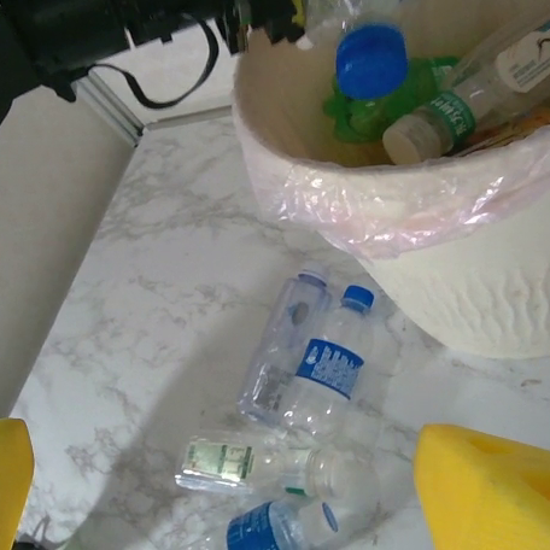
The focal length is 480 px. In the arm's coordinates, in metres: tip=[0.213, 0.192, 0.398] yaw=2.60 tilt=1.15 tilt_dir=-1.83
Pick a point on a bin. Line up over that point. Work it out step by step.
Bin: pixel (503, 279)
Where the gripper would land: below the image
Error right in the image ≈ 0.070 m
Error up in the image ≈ 0.134 m
Image right, in the arm's axes = (cos(yaw), sin(yaw)) = (cos(2.60), sin(2.60)) = (-0.857, 0.516)
Image up, in the arm's axes = (-sin(yaw), cos(yaw)) = (-0.516, -0.857)
Move = error right * image right + error up * image up = 0.070 * (-0.857, 0.516) + 0.134 * (-0.516, -0.857) = (-0.129, -0.079) m
Goal = tip + move = (0.213, 0.192) + (-0.129, -0.079) = (0.084, 0.113) m
Distance to move = sqrt((-0.129)^2 + (-0.079)^2) = 0.151 m
Already lined up (within 0.02 m)? 0.151 >= 0.02, so no
